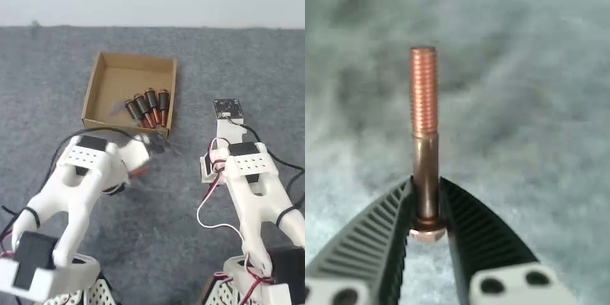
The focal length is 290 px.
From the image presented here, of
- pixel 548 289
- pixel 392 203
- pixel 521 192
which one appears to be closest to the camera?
pixel 548 289

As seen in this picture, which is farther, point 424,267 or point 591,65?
point 424,267

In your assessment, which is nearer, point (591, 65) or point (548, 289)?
point (548, 289)

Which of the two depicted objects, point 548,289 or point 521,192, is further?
point 521,192

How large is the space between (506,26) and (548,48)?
20mm

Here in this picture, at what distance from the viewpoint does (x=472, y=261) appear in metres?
0.08

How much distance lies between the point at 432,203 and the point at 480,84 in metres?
0.06

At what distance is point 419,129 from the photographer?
4.33 inches

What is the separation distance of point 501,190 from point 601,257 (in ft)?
0.24

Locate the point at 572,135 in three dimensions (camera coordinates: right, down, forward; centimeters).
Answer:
(5.4, -0.8, 13.6)

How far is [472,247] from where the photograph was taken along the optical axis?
89 millimetres

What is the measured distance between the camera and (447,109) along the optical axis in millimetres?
130

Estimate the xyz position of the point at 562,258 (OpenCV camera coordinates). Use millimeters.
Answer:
(61, 61, 167)

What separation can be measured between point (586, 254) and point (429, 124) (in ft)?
0.40

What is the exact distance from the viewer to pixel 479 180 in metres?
0.15

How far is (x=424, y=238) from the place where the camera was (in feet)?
0.40

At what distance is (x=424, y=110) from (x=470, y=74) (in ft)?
0.10

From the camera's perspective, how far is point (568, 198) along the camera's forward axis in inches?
5.93

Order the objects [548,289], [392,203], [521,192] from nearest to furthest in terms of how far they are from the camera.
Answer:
[548,289]
[392,203]
[521,192]

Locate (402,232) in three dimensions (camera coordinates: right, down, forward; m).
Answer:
(-0.019, 0.028, 0.099)

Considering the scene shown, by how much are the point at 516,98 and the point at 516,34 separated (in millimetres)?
26

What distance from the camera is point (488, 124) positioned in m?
0.13

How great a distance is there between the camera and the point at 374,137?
137 mm
